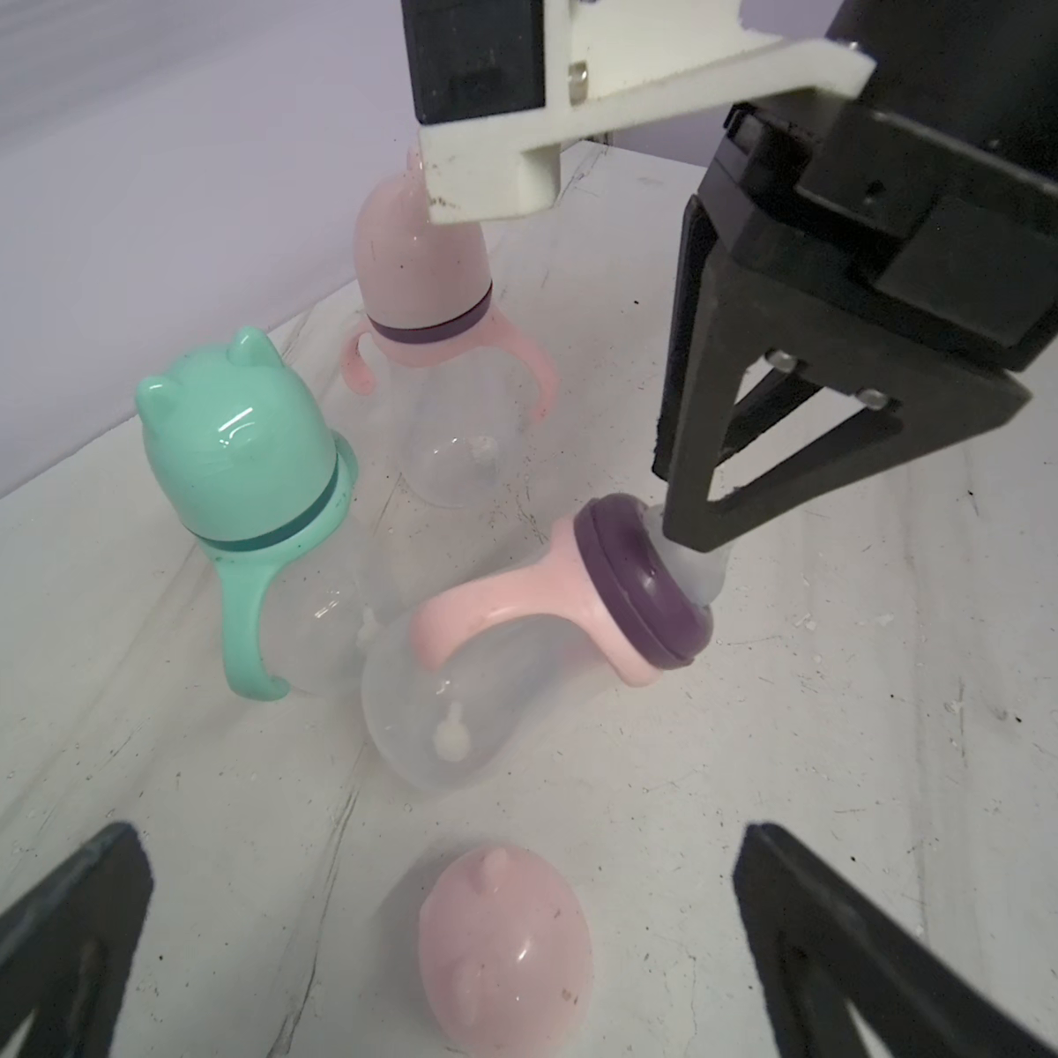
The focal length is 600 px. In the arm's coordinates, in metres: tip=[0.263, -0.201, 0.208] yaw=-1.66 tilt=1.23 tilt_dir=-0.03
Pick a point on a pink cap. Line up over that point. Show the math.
Pink cap: pixel (503, 931)
Going straight down, the gripper lands at: (520, 996)
Gap right in the image ~ -0.005 m
Gap up in the image ~ 0.018 m
Image right, in the arm's axes = (cos(yaw), sin(yaw)) = (cos(-1.66), sin(-1.66)) = (-0.089, -0.996)
Image up, in the arm's axes = (-sin(yaw), cos(yaw)) = (0.996, -0.089)
Move = gap right * image right + gap up * image up = -0.005 * (-0.089, -0.996) + 0.018 * (0.996, -0.089) = (0.018, 0.003) m
Target = tip + move = (0.263, -0.201) + (0.018, 0.003) = (0.281, -0.198) m
Length of the move = sqrt(0.018**2 + 0.003**2) = 0.018 m
Already lined up (within 0.02 m)? 0.018 < 0.02, so yes
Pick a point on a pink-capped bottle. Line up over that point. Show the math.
Pink-capped bottle: pixel (580, 622)
Going straight down, the gripper lands at: (520, 996)
Gap right in the image ~ 0.033 m
Gap up in the image ~ 0.088 m
Image right, in the arm's axes = (cos(yaw), sin(yaw)) = (cos(-1.66), sin(-1.66)) = (-0.089, -0.996)
Image up, in the arm's axes = (-sin(yaw), cos(yaw)) = (0.996, -0.089)
Move = gap right * image right + gap up * image up = 0.033 * (-0.089, -0.996) + 0.088 * (0.996, -0.089) = (0.085, -0.041) m
Target = tip + move = (0.263, -0.201) + (0.085, -0.041) = (0.348, -0.242) m
Length of the move = sqrt(0.085**2 + (-0.041)**2) = 0.094 m
Already lined up (within 0.02 m)? 0.094 >= 0.02, so no
